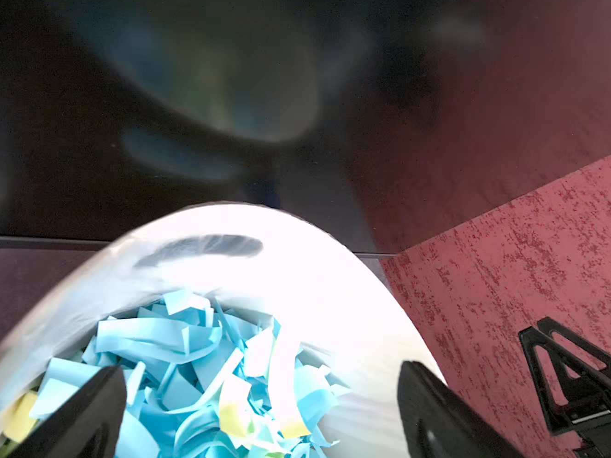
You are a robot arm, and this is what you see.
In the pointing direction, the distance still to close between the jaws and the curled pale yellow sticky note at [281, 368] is 0.082 m.
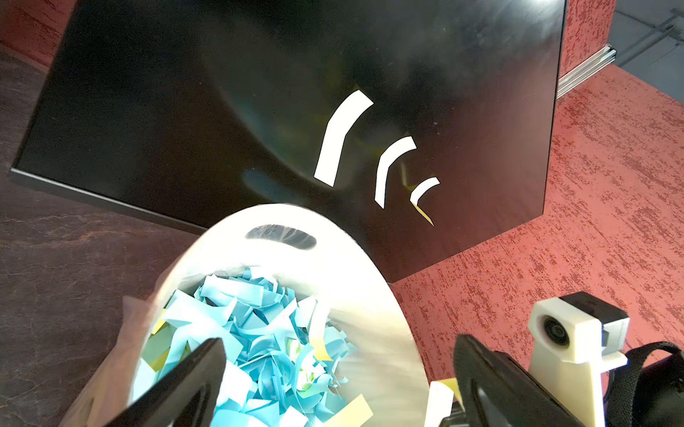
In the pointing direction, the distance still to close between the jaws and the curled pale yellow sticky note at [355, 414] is 0.062 m.
